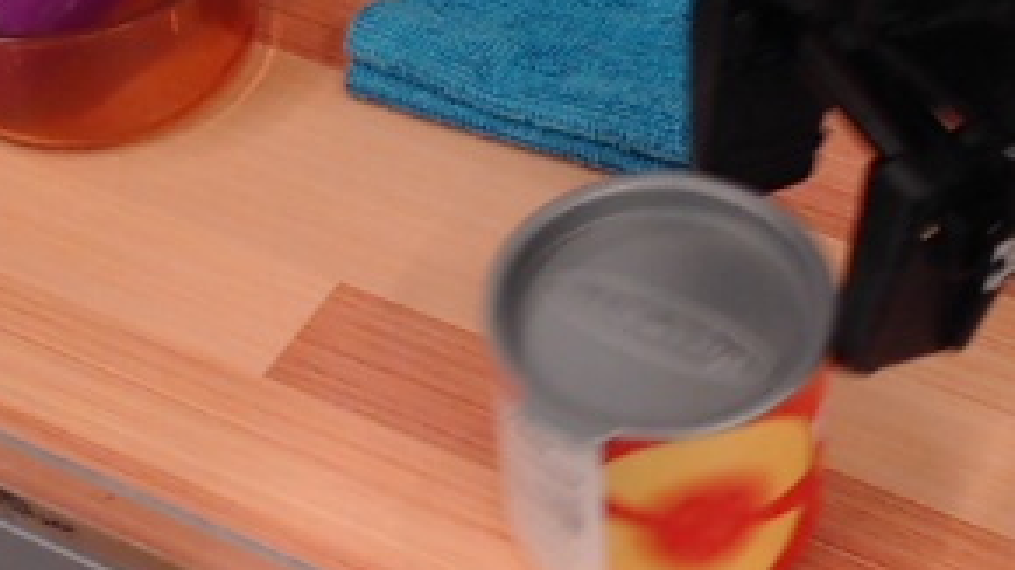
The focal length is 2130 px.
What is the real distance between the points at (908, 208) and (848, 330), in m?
0.038
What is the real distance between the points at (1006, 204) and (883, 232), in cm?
2.3
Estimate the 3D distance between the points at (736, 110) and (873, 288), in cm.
6.0
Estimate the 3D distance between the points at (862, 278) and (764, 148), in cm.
6.0
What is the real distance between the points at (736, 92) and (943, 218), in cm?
7.0
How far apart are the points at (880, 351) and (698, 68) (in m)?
0.071
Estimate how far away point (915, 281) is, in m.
0.356
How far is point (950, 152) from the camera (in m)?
0.348
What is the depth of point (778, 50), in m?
0.404
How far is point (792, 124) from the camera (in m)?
0.419
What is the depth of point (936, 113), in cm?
36.5
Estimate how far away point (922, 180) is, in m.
0.345
